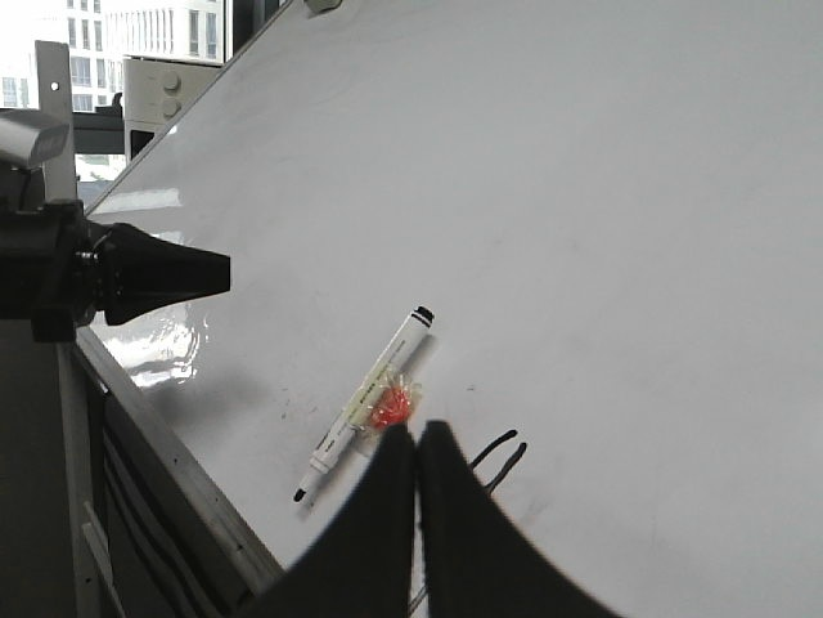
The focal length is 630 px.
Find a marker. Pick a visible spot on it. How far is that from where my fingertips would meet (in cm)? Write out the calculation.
Where the fingertips would meet: at (420, 466), depth ≈ 11.7 cm
Marker: at (413, 331), depth ≈ 40.9 cm
Forward = object depth − fingertip depth = 40.9 − 11.7 = 29.2 cm
Right of the fingertips ≈ -0.3 cm
Down from the fingertips ≈ -0.8 cm
Distance = √(forward² + right² + down²) = √(29.2² + (-0.3)² + (-0.8)²) = 29.2 cm
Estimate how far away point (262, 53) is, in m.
0.909
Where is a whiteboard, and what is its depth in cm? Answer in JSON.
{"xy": [584, 179], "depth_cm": 41.9}
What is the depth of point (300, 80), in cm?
77.4
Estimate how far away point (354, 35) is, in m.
0.767
